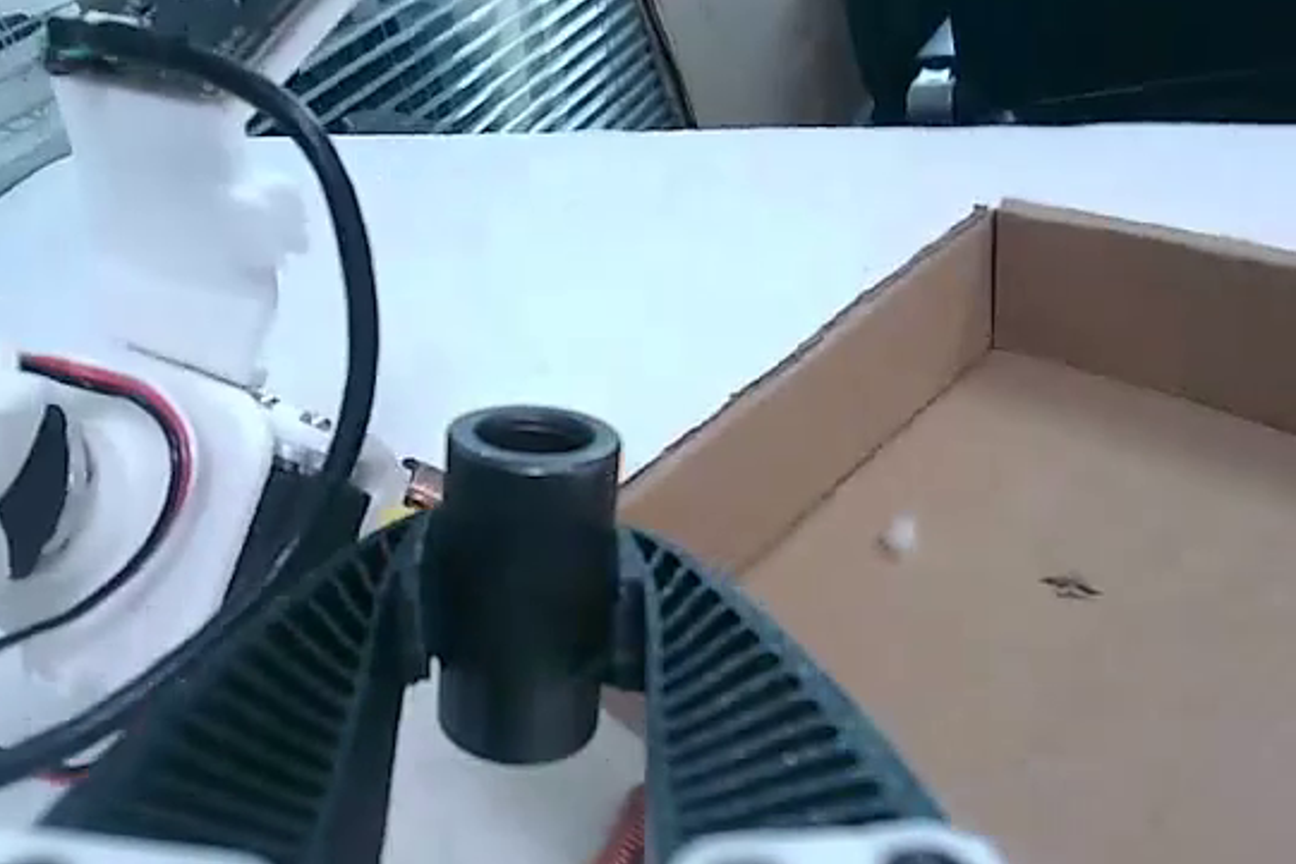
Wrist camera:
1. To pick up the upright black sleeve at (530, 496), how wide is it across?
2.3 cm
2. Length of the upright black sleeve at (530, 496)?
3.9 cm
